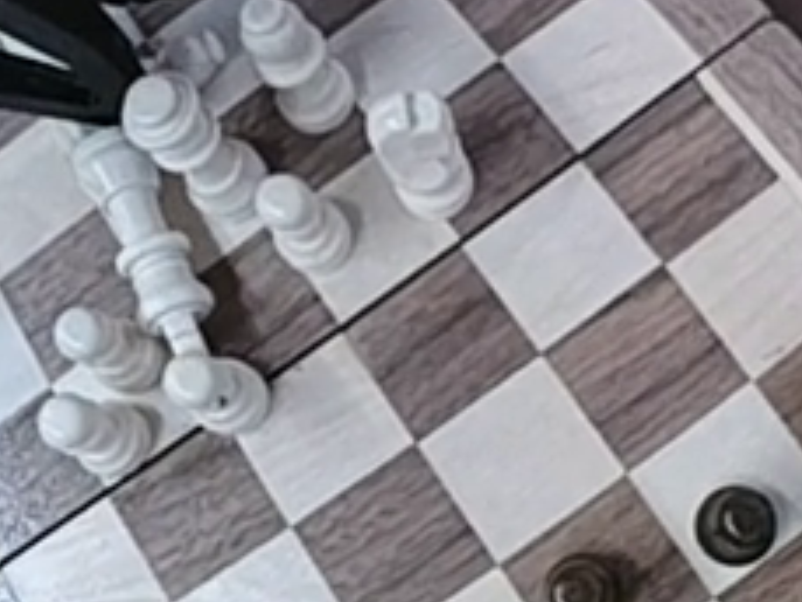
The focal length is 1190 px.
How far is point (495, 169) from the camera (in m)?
0.25
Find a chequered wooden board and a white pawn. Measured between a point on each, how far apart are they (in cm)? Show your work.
Chequered wooden board: at (530, 379), depth ≈ 23.2 cm
White pawn: at (110, 435), depth ≈ 24.3 cm
Offset across the image ≈ 8.6 cm
Depth offset = 24.3 - 23.2 = 1.1 cm
Total distance = sqrt(offset across the image^2 + depth offset^2) = sqrt(8.6^2 + 1.1^2) = 8.7 cm
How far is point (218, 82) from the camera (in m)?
0.27
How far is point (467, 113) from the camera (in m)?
0.25
